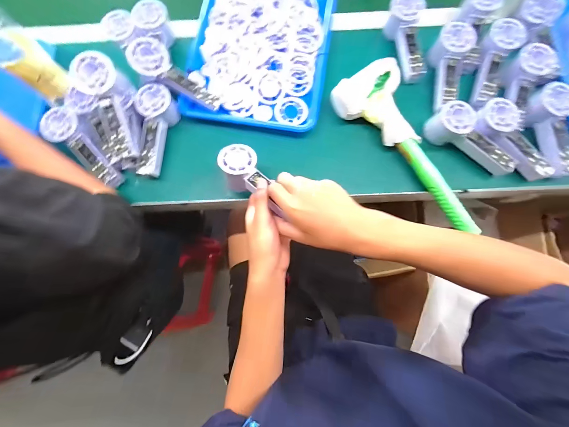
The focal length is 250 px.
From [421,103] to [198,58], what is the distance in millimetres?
451

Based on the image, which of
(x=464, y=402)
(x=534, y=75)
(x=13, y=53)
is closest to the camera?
(x=464, y=402)

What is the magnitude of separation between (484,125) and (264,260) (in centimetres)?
41.7

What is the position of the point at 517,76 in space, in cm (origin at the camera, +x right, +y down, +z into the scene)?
(39.9, -23.5, 43.1)

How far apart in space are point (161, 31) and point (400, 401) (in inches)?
26.33

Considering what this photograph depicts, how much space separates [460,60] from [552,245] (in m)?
0.646

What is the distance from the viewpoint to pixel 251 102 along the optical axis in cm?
46.7

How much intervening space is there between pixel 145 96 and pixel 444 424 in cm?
57.4

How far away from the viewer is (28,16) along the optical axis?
0.920 meters

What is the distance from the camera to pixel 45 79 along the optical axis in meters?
0.410

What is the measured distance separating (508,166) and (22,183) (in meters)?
0.670

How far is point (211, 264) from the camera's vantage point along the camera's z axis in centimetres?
101.6

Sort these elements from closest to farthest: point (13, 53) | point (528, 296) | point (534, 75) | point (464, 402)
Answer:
point (464, 402), point (528, 296), point (13, 53), point (534, 75)

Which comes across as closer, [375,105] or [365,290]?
[375,105]

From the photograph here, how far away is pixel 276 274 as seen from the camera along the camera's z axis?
344 millimetres

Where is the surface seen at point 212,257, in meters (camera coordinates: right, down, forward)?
(-0.291, 0.178, 1.022)

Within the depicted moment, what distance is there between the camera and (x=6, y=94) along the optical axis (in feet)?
1.915

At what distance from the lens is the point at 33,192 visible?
27.4cm

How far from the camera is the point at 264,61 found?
477mm

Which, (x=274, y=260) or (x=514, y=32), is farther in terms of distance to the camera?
(x=514, y=32)

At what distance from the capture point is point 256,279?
1.101 feet

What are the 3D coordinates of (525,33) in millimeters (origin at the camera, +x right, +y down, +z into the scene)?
(420, -315, 439)

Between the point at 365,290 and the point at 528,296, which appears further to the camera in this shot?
the point at 365,290
